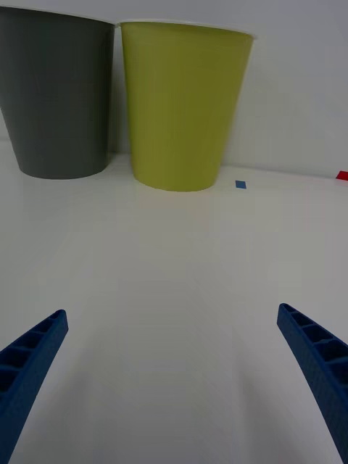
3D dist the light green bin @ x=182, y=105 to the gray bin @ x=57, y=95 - 0.178 metres.
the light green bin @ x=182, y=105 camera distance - 0.398 metres.
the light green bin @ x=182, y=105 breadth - 0.169 metres.
